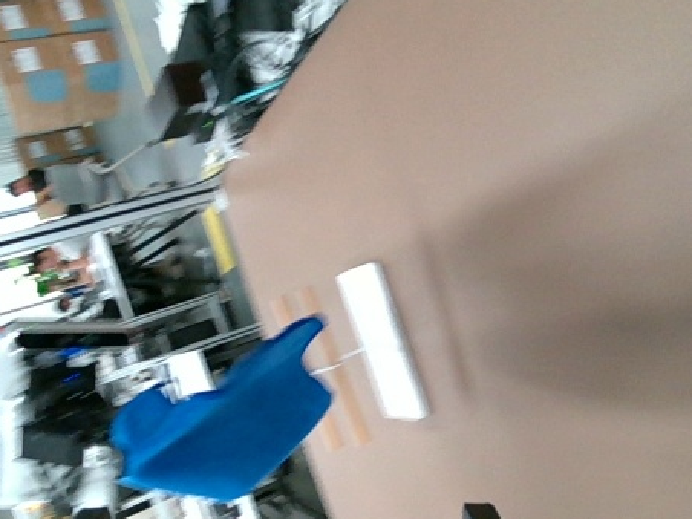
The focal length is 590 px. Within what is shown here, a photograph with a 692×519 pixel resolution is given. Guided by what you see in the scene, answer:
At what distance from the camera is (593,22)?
478mm

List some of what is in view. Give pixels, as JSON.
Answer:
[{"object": "towel", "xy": [222, 420]}]

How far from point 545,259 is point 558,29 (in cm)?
20.6

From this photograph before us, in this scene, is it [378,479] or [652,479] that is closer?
[652,479]

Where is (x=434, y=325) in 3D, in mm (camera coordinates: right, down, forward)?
(115, 87, 781)

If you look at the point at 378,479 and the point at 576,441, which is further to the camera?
the point at 378,479

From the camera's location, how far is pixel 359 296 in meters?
0.938

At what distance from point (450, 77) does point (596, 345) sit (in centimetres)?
30.8

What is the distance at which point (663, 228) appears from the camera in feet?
1.541

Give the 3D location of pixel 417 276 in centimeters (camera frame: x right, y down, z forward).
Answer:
(9.3, 2.3, 78.8)

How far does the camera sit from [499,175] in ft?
2.002

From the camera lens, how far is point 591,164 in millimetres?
513

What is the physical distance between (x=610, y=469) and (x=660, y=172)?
299 mm

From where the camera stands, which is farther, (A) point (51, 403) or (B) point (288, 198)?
(B) point (288, 198)

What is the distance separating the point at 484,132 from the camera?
61.4 cm

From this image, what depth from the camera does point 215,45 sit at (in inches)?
40.98

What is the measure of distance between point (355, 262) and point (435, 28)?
38.5cm

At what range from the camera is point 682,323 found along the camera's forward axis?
1.559 feet
